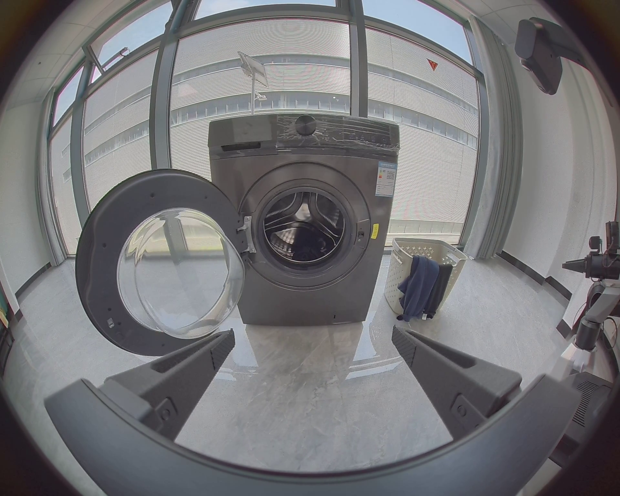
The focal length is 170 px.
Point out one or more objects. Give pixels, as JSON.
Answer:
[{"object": "machine", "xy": [304, 220]}]

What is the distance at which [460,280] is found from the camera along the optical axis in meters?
1.040

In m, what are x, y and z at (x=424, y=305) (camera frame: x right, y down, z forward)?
(0.537, 0.274, 0.666)

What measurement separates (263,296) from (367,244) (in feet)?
1.490

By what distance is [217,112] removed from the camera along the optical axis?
36.12 inches

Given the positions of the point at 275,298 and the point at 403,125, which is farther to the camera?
the point at 403,125

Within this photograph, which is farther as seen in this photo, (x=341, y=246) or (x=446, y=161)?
(x=446, y=161)

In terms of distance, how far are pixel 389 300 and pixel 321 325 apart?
417mm

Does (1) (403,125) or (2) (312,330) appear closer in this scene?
(2) (312,330)

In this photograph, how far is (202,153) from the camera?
1.038m

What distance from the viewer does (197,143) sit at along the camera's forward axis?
0.999 metres

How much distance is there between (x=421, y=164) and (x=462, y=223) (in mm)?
966

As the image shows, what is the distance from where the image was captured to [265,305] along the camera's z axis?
26.66 inches

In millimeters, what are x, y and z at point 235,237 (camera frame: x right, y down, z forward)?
(-218, -29, 468)

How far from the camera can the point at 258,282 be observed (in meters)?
0.622

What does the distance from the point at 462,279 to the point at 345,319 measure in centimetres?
111.9

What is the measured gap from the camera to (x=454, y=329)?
658mm

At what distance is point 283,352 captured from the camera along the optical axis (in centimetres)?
62.6
